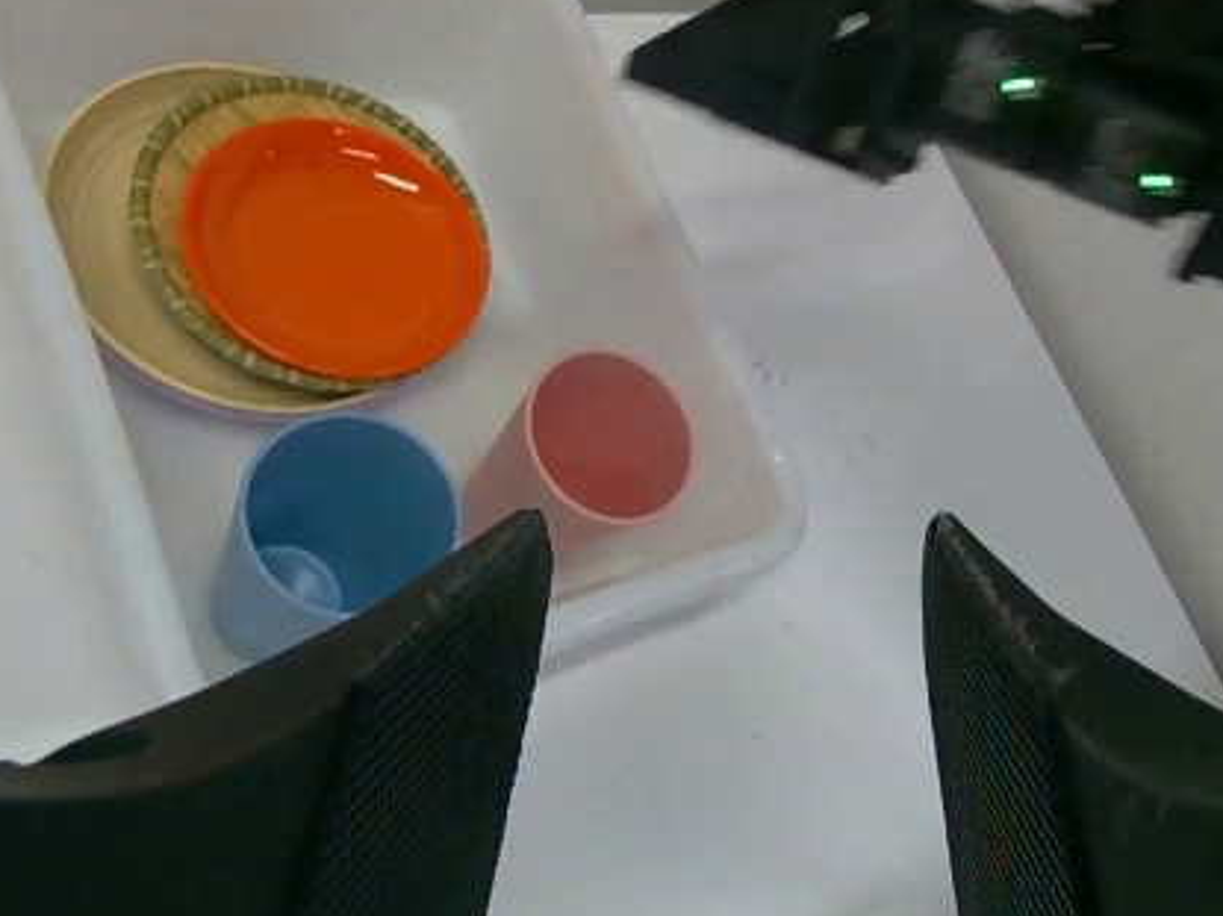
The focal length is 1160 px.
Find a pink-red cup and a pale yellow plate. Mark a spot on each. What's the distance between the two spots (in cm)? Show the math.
Pink-red cup: pixel (593, 452), depth ~ 56.7 cm
Pale yellow plate: pixel (89, 166), depth ~ 54.6 cm
Offset in the image plane ~ 27.4 cm
Depth offset = 56.7 - 54.6 = 2.1 cm
Total distance = sqrt(offset in the image plane**2 + depth offset**2) = sqrt(27.4**2 + 2.1**2) = 27.5 cm
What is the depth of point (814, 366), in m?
0.810
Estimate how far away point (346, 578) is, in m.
0.551
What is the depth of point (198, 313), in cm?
53.7
